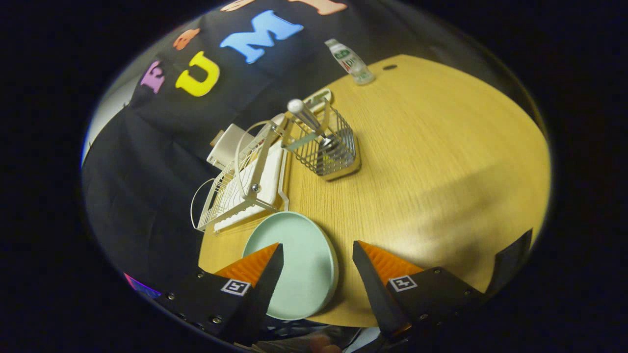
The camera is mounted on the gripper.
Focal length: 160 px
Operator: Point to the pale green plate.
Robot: (299, 255)
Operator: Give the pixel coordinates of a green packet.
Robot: I'd need a view that shows the green packet, and this one doesn't.
